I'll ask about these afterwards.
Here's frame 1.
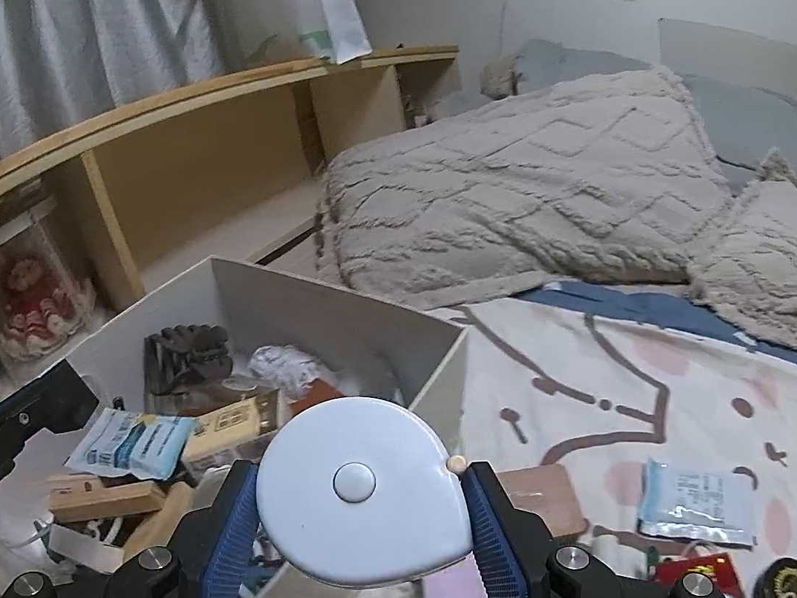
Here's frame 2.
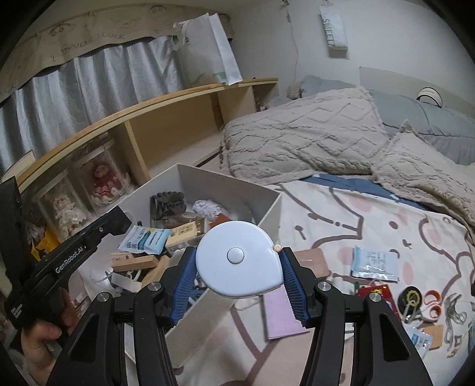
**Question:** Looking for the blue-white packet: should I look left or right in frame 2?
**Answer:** Right.

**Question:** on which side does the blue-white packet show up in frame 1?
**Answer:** Right.

